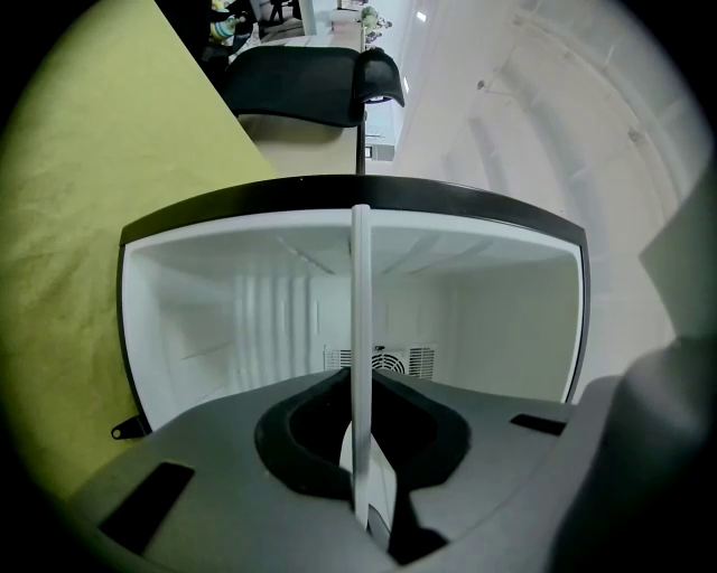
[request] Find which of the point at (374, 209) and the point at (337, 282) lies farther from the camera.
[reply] The point at (337, 282)
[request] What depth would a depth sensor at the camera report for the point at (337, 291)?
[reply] Approx. 28.5 cm
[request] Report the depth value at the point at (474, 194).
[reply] Approx. 8.1 cm
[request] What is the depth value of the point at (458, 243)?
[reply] Approx. 11.6 cm
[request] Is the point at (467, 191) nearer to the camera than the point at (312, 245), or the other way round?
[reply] The point at (467, 191)
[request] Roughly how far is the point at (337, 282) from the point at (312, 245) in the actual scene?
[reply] Approx. 15.8 cm
